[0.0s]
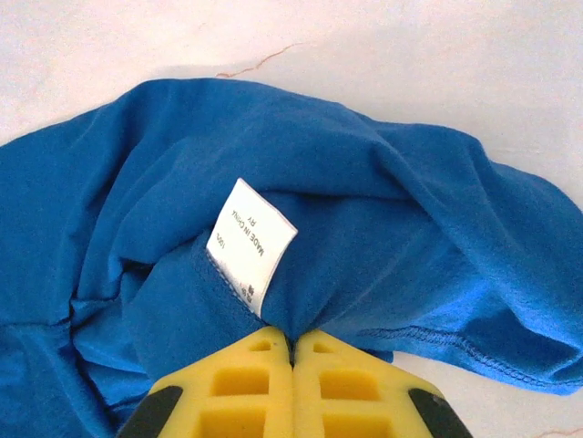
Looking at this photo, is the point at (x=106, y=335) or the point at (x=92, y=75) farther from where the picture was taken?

The point at (x=92, y=75).

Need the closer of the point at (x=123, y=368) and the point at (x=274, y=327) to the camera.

The point at (x=274, y=327).

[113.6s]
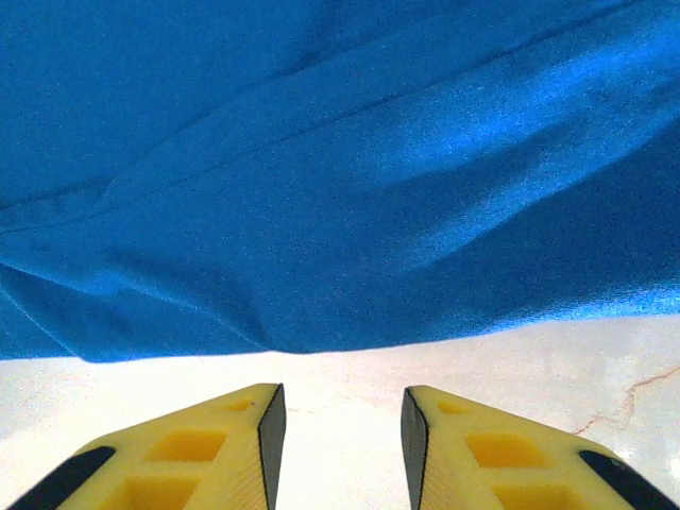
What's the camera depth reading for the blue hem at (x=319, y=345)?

164 millimetres.

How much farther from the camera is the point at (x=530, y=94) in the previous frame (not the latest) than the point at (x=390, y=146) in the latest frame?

43 millimetres.

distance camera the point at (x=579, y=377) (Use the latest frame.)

133 millimetres.

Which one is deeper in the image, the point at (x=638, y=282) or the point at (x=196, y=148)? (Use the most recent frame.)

The point at (x=196, y=148).

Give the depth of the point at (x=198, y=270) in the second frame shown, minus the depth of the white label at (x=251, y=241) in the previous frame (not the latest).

77 millimetres.

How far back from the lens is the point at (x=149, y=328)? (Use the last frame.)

206 millimetres.

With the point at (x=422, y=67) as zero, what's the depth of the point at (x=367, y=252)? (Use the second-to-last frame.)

-65 millimetres.

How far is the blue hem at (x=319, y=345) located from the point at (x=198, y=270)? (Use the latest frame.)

66 millimetres.

